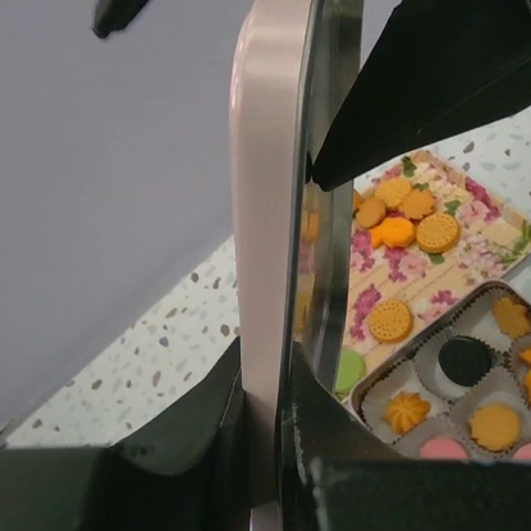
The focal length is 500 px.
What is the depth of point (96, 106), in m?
0.568
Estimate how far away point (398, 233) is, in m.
0.567
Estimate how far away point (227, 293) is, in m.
0.676
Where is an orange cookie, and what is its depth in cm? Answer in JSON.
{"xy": [389, 317], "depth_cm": 52.4}
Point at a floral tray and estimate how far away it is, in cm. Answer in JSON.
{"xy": [498, 238], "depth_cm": 52.3}
